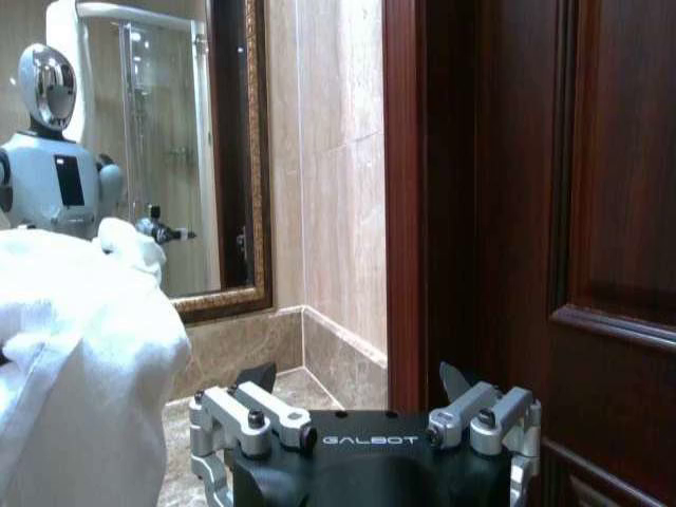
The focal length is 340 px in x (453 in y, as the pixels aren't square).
which is nearer, pixel (377,308) or the towel at (74,349)
A) pixel (377,308)
B) the towel at (74,349)
Answer: B
which is nearer, pixel (86,42) or pixel (436,336)
A) pixel (436,336)
B) pixel (86,42)
Answer: A
which is nearer, pixel (652,196) or pixel (324,88)
A) pixel (652,196)
B) pixel (324,88)
Answer: A
which is nearer, pixel (88,95) or pixel (301,380)
A) pixel (88,95)
B) pixel (301,380)
Answer: B
What distance separates pixel (324,88) from the towel at (74,349)?
A) 60.6cm
B) 27.3cm
C) 40.7cm
D) 90.3cm
Answer: A
What distance separates pixel (301,380) from pixel (86,42)?
A) 48.3cm
B) 101.9cm
C) 453.5cm
D) 215.0cm
Answer: D
Pixel (377,308) from pixel (436,336), distance?
A) 9.2cm
B) 13.0cm
Answer: B
What distance is there between pixel (652,196) and pixel (88,95)?
A) 261.8cm
B) 471.2cm
C) 848.1cm
Answer: A
